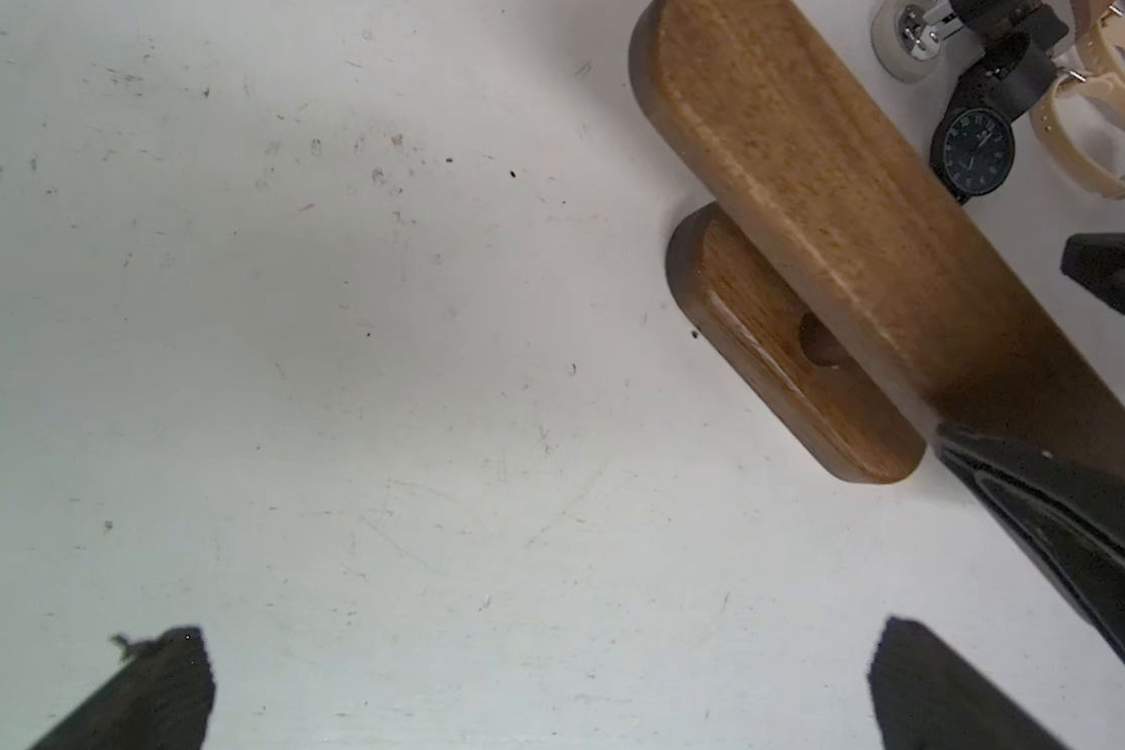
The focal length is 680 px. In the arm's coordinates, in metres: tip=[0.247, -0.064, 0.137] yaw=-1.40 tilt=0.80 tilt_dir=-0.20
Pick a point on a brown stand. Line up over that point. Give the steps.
Brown stand: at (843, 240)
Where the gripper would land: (405, 557)
Error right in the image ≈ 0.107 m
Error up in the image ≈ 0.082 m
Image right, in the arm's axes = (cos(yaw), sin(yaw)) = (cos(-1.40), sin(-1.40)) = (0.170, -0.985)
Image up, in the arm's axes = (-sin(yaw), cos(yaw)) = (0.985, 0.170)
Move = error right × image right + error up × image up = 0.107 × (0.170, -0.985) + 0.082 × (0.985, 0.170) = (0.099, -0.091) m
New position = tip + move = (0.247, -0.064) + (0.099, -0.091) = (0.346, -0.155) m
Distance to move = √(0.099² + (-0.091)²) = 0.134 m
Already lined up (within 0.02 m)? 0.134 ≥ 0.02, so no
